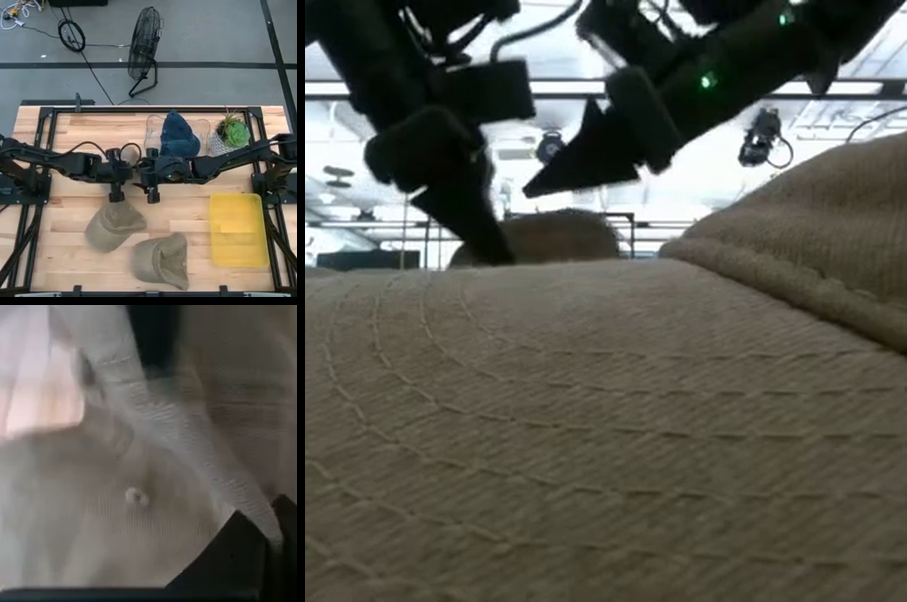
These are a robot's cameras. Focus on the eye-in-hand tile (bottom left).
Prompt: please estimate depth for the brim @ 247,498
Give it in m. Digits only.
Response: 0.090

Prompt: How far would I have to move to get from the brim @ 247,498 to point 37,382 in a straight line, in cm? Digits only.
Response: 23.4

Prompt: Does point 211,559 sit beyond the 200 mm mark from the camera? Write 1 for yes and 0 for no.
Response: 0

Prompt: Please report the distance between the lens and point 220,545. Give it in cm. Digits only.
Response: 7.3

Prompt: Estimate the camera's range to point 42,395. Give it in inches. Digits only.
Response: 11.4

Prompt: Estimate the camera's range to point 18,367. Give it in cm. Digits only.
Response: 30.4

